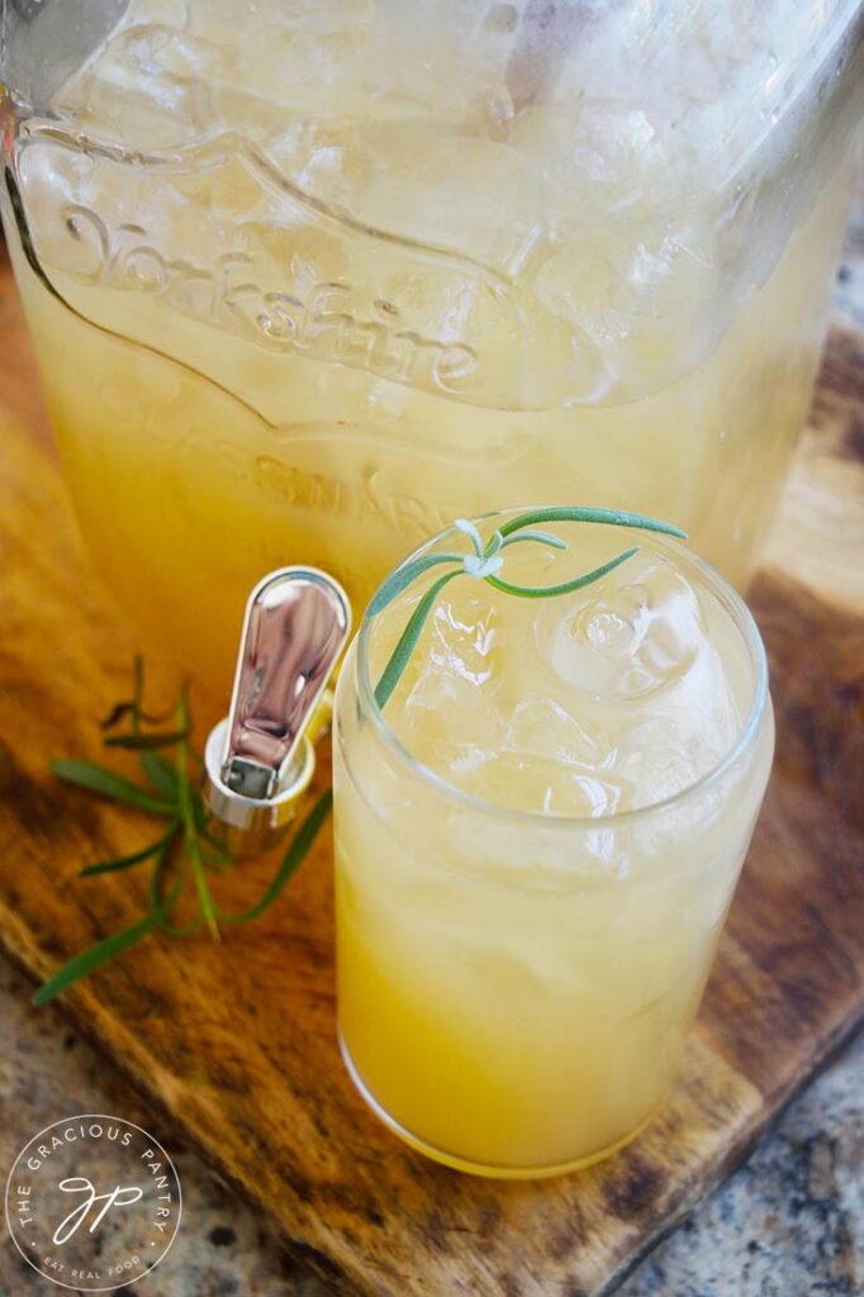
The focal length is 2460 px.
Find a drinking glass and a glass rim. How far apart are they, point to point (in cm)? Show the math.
Drinking glass: pixel (521, 893), depth ~ 39.2 cm
Glass rim: pixel (556, 817), depth ~ 38.3 cm
Offset in the image plane ~ 1.4 cm
Depth offset = 39.2 - 38.3 = 0.9 cm
Straight-line distance = sqrt(offset in the image plane**2 + depth offset**2) = sqrt(1.4**2 + 0.9**2) = 1.7 cm
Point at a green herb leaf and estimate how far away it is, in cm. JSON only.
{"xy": [492, 568], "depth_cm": 40.2}
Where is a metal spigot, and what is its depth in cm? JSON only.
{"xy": [276, 707], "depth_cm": 44.4}
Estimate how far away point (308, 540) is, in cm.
47.7
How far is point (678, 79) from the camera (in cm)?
42.8
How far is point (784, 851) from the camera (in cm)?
50.0
